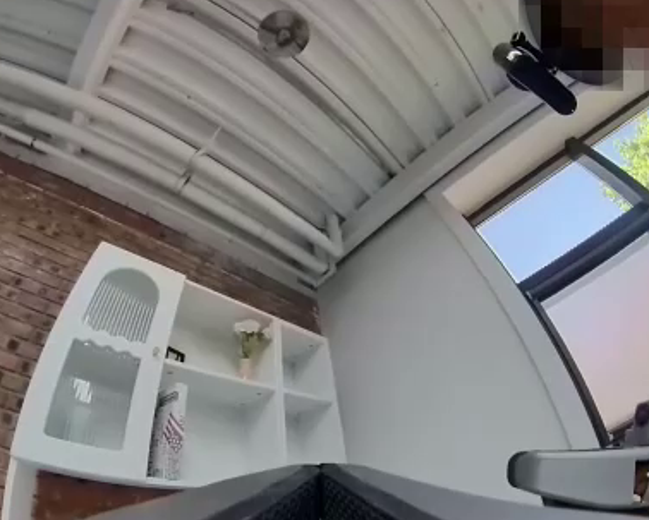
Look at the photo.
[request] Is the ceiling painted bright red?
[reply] No, the ceiling is white.
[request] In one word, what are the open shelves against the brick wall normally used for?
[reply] Storage
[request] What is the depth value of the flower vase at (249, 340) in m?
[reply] approx. 0.95 m
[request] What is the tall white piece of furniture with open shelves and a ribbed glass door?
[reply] It is a white display cabinet.
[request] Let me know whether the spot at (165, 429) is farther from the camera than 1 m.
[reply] nope
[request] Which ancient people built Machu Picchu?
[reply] The Inca
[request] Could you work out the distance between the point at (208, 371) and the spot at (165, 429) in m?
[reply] approx. 0.22 m
